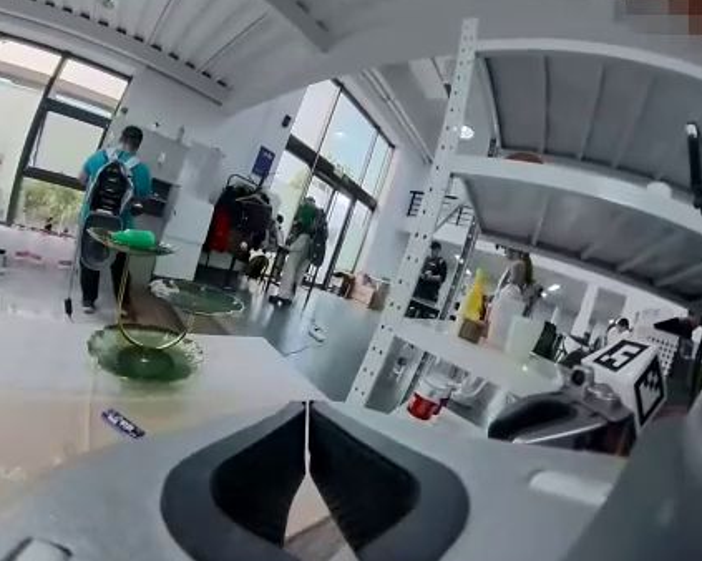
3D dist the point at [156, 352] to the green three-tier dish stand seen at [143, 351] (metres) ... 0.03
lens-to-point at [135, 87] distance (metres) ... 1.82
